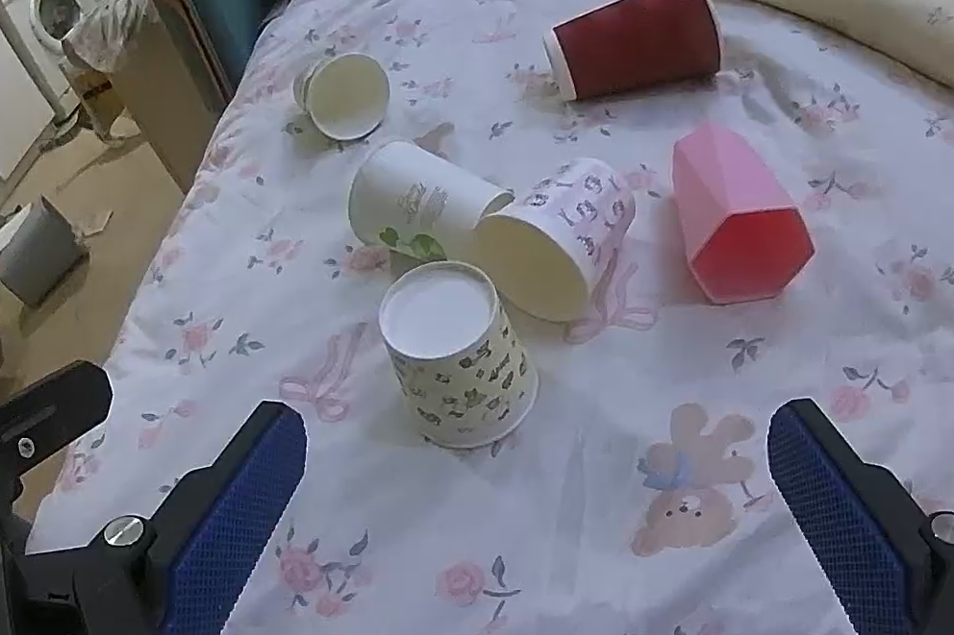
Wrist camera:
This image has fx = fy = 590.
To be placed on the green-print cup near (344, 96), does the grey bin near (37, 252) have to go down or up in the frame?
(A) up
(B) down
(A)
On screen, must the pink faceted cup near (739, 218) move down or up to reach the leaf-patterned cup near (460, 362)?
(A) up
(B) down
(B)
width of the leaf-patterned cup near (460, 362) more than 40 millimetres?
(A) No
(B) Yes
(B)
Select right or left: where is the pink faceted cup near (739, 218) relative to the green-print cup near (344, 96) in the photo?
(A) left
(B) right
(B)
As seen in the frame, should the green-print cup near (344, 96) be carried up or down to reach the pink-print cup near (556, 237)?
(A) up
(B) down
(B)
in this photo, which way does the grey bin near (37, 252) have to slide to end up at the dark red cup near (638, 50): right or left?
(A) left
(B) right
(B)
